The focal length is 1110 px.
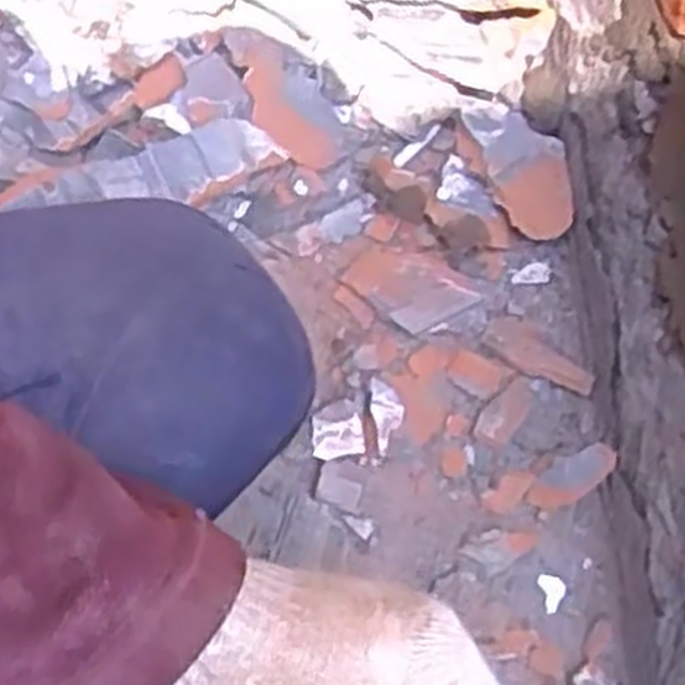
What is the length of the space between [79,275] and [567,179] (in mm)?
347

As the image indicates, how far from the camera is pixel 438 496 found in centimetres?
59.0

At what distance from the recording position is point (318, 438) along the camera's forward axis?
0.59m

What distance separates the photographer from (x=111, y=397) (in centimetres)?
35.0

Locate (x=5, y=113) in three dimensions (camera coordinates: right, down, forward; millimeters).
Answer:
(-196, -133, 629)

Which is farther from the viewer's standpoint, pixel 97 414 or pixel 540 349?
pixel 540 349

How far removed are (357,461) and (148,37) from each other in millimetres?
280

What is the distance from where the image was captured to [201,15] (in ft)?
2.15

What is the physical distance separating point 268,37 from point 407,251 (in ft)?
0.51

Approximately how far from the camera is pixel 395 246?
627 mm

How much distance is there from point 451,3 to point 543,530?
306mm

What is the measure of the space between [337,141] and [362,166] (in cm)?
2.1

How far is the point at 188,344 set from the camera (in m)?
0.36

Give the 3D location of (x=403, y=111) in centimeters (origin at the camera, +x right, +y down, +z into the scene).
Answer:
(3.5, -13.4, 64.3)

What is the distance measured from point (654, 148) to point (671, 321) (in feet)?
0.28

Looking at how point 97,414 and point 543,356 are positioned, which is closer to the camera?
point 97,414

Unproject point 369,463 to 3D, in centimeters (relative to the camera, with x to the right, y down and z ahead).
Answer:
(1.4, 6.3, 58.8)

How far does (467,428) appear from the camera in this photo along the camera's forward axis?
0.60 metres

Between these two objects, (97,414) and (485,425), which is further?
(485,425)

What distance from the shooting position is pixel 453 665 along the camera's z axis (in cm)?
33.3

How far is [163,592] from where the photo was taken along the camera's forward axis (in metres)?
0.30
